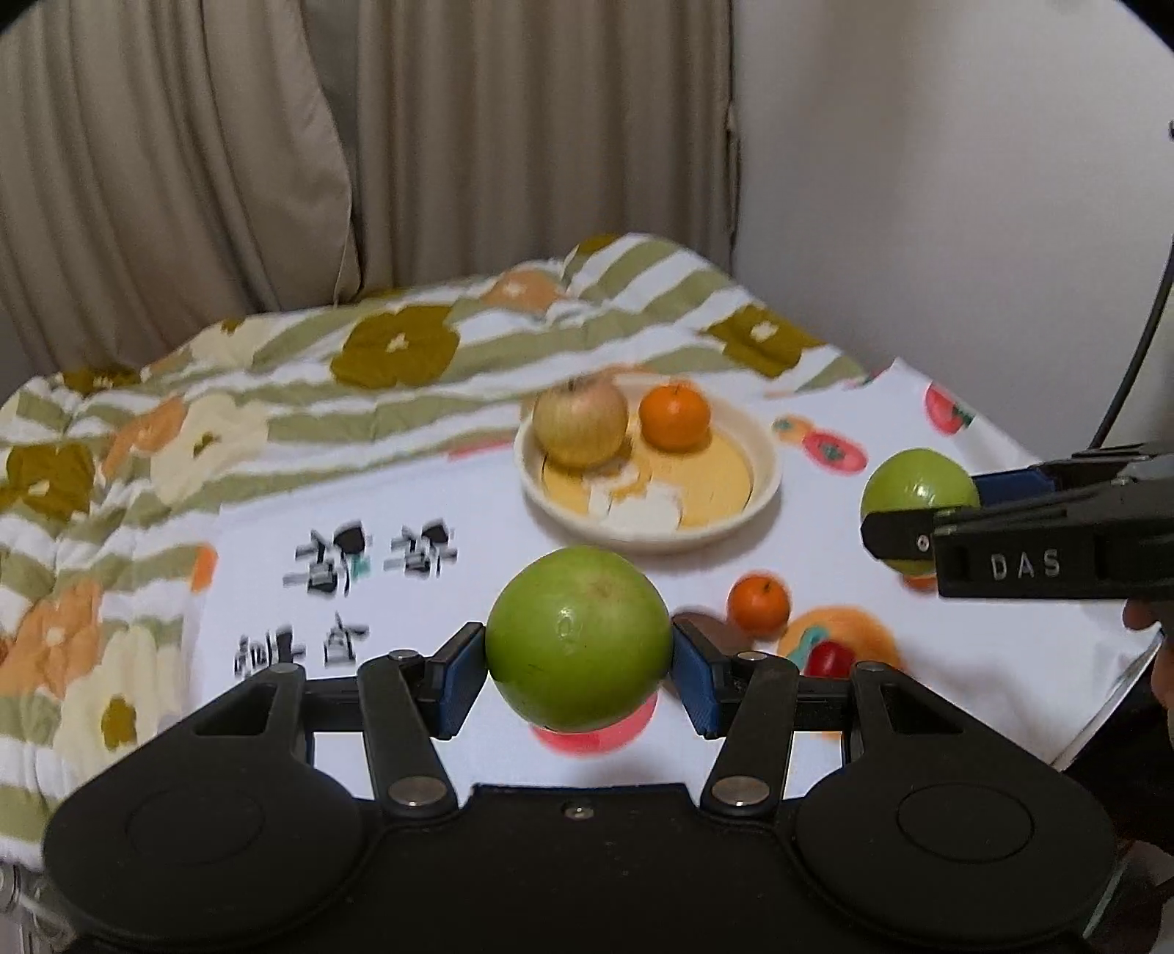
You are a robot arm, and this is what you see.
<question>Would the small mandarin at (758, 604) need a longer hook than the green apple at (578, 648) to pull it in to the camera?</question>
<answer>Yes</answer>
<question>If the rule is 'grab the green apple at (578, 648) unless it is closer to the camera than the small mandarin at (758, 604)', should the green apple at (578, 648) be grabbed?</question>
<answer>No</answer>
